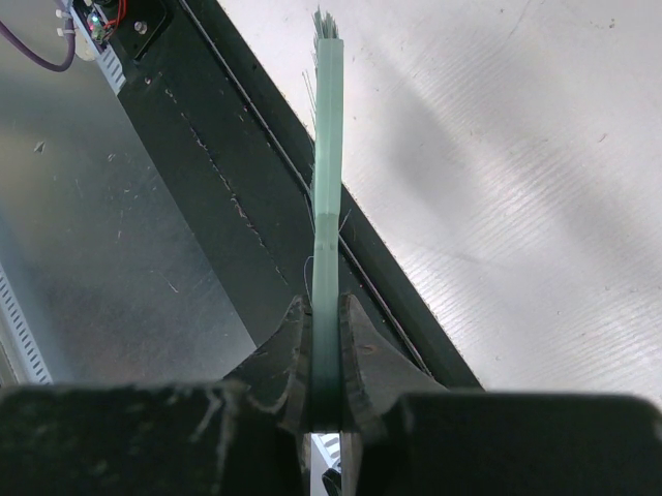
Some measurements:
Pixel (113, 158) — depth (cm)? Around 52cm.
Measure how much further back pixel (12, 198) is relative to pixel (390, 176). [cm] by 26cm
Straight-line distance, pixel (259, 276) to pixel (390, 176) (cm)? Looks like 16cm.
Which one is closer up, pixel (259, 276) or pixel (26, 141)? Should be pixel (259, 276).
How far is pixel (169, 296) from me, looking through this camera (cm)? Maybe 49cm.
